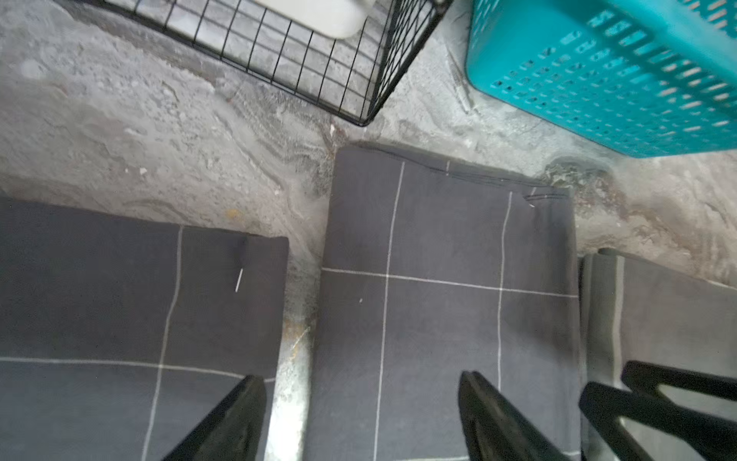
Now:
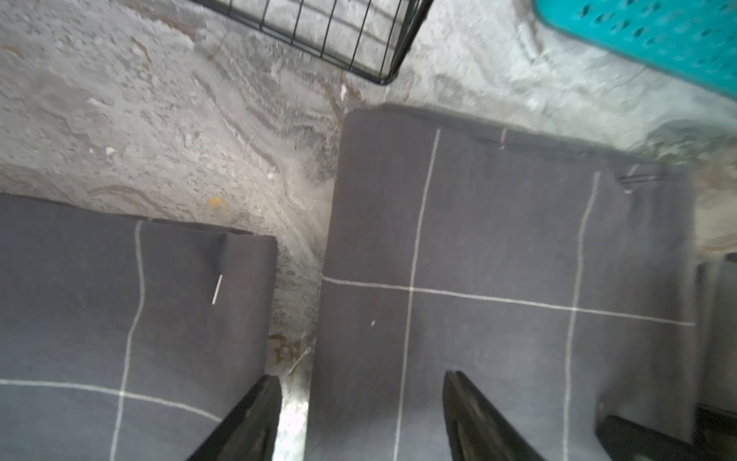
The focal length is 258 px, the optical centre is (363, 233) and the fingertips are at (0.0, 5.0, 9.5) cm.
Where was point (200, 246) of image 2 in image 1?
[228, 246]
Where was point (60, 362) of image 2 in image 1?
[106, 343]
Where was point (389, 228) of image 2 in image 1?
[369, 232]
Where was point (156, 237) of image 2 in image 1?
[194, 239]
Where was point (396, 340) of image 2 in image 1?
[377, 314]
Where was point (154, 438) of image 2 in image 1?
[189, 400]
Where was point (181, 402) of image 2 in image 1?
[213, 368]
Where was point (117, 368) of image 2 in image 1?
[157, 345]
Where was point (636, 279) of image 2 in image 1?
[540, 267]
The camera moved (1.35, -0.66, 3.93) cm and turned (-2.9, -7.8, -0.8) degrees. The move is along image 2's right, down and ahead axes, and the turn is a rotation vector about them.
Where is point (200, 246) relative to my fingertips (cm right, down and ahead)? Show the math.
Same point in image 1: (228, 246)
Lens distortion: small
Without the rotation = (228, 246) rotated by (2.9, 7.8, 0.8) degrees = (270, 231)
Disparity in x = 270 - 200 = 70 px
Pixels from centre = 270 - 363 = -93 px
Depth = (focal length × move right - pixels from centre × move ahead) / disparity = (258 × 1.35 - (-93) × 3.93) / 70 = (348.3 - (-365.49)) / 70 = 713.79 / 70 = 10.2 cm
Right of the camera = (x - centre x) × depth / focal length = (200 - 363) × 10.2 / 258 = -6.4 cm
Down from the camera = (y - centre y) × depth / focal length = (246 - 233) × 10.2 / 258 = 0.5 cm
From the fingertips = (right, down, depth) - fingertips = (-6.4, 0.5, 10.2) - (0.0, 5.0, 9.5) = (-6.4, -4.5, 0.7) cm
Between the fingers? no
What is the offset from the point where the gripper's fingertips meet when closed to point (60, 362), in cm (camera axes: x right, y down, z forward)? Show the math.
Same point in image 1: (106, 343)
Lens distortion: small
Without the rotation = (106, 343) rotated by (2.9, 7.8, 0.8) degrees = (170, 314)
Disparity in x = 170 - 60 = 110 px
Pixels from centre = 170 - 363 = -193 px
Depth = (focal length × move right - pixels from centre × move ahead) / disparity = (258 × 1.35 - (-193) × 3.93) / 110 = (348.3 - (-758.49)) / 110 = 1106.79 / 110 = 10.1 cm
Right of the camera ≈ -12.0 cm
Down from the camera ≈ 4.8 cm
From the fingertips = (right, down, depth) - fingertips = (-12.0, 4.8, 10.1) - (0.0, 5.0, 9.5) = (-12.0, -0.2, 0.6) cm
Between the fingers? no
